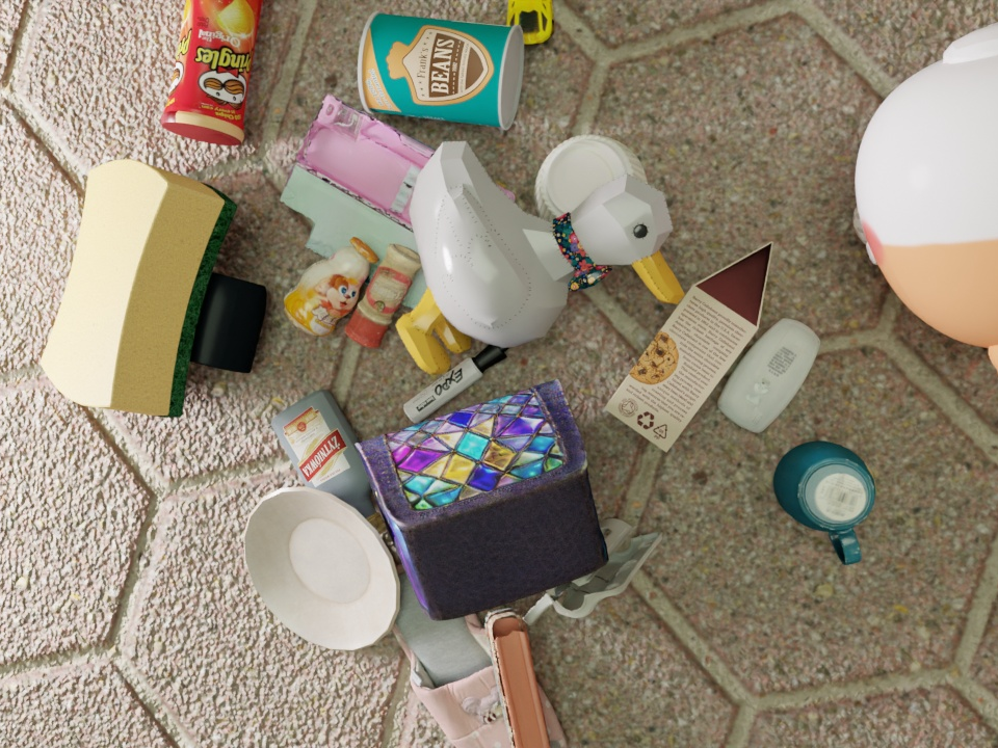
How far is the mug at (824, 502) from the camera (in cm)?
87.0
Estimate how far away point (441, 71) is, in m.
0.904
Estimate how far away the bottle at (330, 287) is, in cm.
99.2
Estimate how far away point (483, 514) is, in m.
0.830
